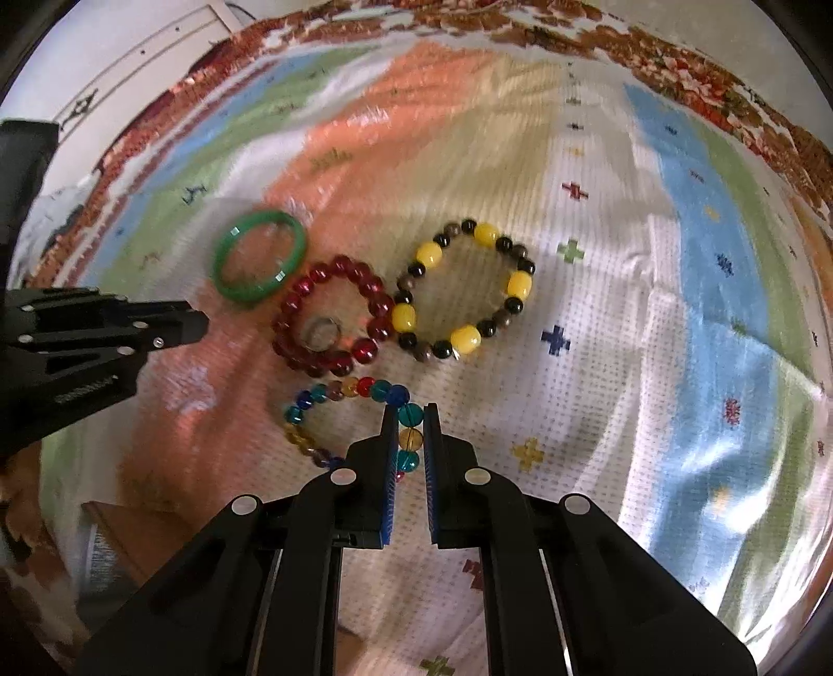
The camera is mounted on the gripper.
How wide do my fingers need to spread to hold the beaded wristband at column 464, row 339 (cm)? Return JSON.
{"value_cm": 6.0}
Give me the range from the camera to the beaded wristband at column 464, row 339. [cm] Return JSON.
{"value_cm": 14.9}
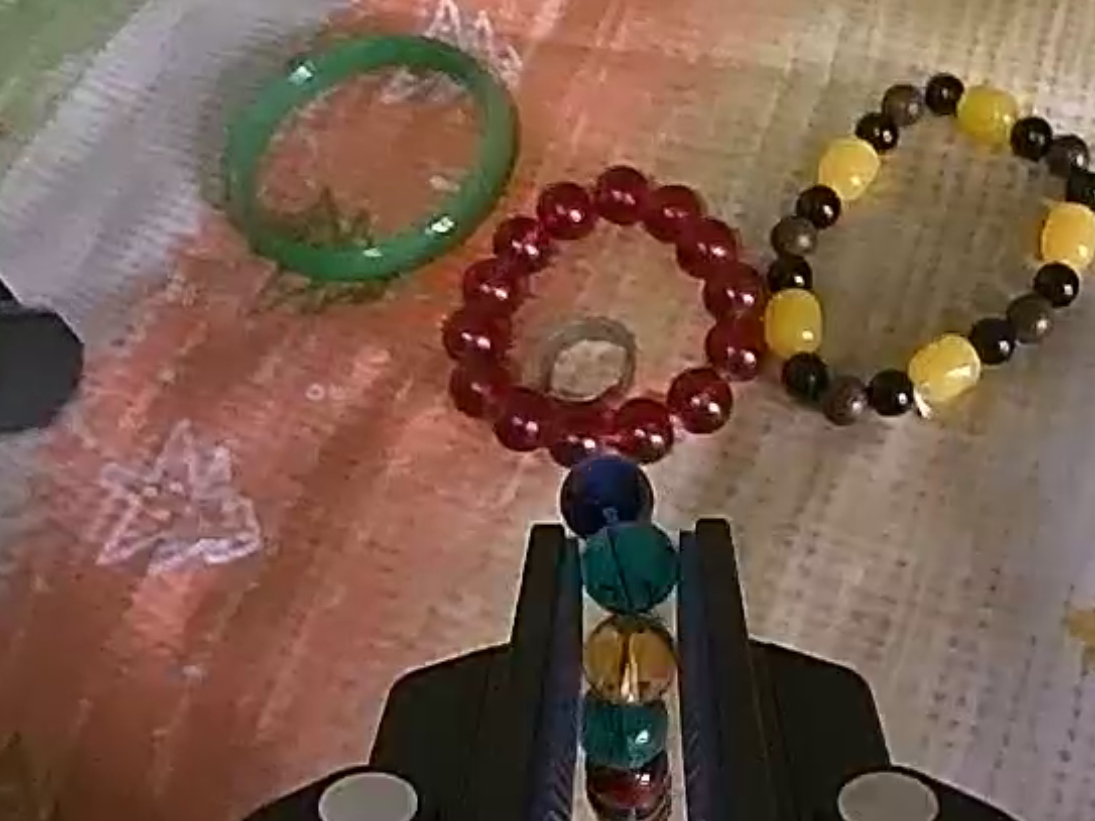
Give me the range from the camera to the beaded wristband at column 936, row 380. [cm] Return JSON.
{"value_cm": 23.9}
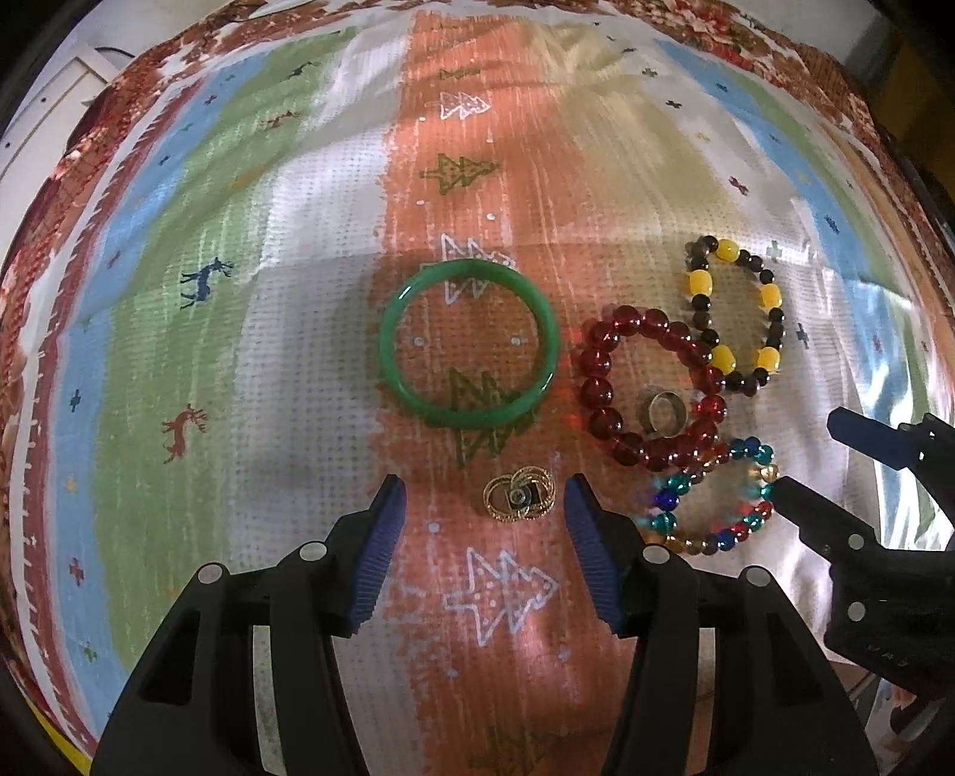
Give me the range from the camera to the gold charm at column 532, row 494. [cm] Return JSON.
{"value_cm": 13.0}
